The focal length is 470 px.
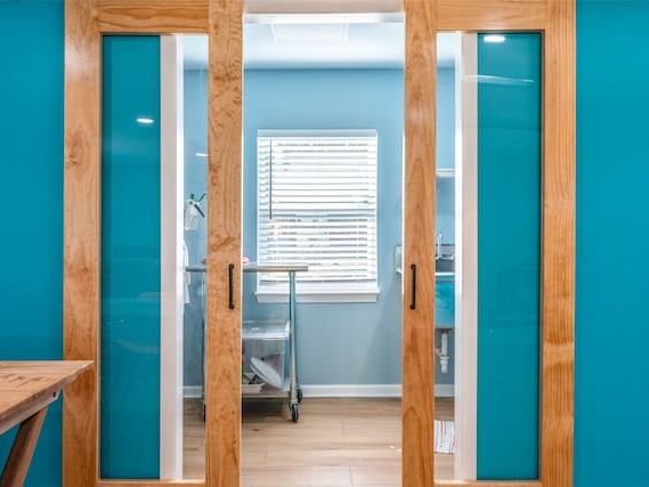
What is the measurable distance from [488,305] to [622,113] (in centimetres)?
93

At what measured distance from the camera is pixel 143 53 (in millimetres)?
1894

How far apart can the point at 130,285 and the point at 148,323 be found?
17 cm

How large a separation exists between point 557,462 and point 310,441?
142 cm

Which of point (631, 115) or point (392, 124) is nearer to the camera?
point (631, 115)

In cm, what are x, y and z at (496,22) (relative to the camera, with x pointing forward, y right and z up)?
(189, 68, 87)

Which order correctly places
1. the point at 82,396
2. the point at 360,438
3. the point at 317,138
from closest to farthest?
the point at 82,396 → the point at 360,438 → the point at 317,138

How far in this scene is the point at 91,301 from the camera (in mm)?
1855

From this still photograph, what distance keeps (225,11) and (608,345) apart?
2.02 m

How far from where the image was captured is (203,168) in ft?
6.28

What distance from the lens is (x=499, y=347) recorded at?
1932mm

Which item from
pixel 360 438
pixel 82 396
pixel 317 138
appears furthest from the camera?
pixel 317 138

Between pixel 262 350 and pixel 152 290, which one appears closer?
pixel 152 290

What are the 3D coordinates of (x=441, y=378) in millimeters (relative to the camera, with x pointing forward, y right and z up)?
(1935, 474, -545)

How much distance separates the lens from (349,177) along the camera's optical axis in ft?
12.5

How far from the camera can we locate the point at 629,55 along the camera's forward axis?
76.0 inches

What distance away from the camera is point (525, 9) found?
1890 millimetres

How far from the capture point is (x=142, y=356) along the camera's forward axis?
1.90 meters

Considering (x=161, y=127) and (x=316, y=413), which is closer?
(x=161, y=127)

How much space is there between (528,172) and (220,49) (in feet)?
4.34

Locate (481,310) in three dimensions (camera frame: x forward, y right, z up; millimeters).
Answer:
(1930, 633, -271)

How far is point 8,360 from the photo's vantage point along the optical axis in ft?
5.72

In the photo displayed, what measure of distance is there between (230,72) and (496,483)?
6.37 feet
